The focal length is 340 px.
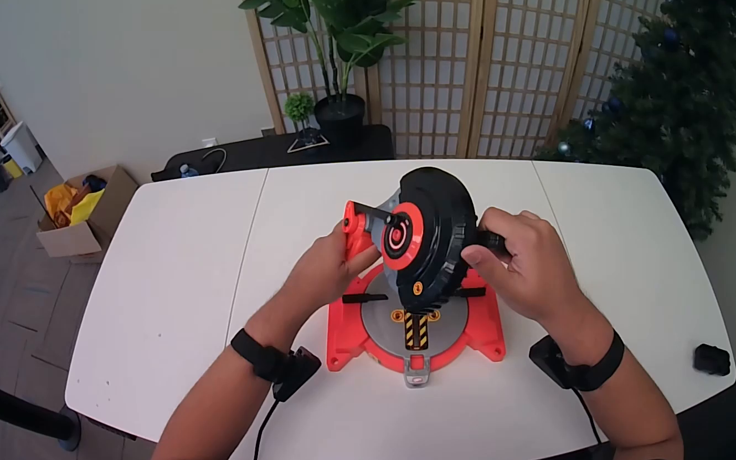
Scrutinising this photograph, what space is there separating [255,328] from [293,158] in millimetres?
943

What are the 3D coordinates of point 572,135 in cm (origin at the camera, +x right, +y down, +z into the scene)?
(83.9, -40.3, 118.1)

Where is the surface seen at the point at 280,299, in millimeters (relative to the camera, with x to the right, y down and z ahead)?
(-96, 75, 356)

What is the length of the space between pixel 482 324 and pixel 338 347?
20.4 cm

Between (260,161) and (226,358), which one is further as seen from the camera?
(260,161)

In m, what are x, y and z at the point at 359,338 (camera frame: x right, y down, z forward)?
(-0.012, 0.148, 0.452)

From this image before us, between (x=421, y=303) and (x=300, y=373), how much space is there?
0.182 metres

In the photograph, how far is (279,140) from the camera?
1341 millimetres

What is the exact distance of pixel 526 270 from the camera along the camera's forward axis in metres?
0.255

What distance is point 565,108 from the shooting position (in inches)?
47.43

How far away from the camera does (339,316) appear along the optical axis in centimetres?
47.1

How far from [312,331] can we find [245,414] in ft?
0.702

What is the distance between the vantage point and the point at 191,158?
1.325m

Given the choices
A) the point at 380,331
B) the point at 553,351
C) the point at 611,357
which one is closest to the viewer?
the point at 611,357

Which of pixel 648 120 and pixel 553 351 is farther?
pixel 648 120

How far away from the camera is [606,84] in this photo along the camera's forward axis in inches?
41.85

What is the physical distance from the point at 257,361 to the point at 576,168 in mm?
751

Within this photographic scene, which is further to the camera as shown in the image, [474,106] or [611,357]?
[474,106]

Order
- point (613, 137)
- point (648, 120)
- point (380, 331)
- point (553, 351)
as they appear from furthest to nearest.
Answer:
point (613, 137) → point (648, 120) → point (380, 331) → point (553, 351)

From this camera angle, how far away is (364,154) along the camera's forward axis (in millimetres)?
1425

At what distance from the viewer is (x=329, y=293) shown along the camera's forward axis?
1.208 ft

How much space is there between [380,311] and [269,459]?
10.56 inches

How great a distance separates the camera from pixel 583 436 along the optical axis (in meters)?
0.369
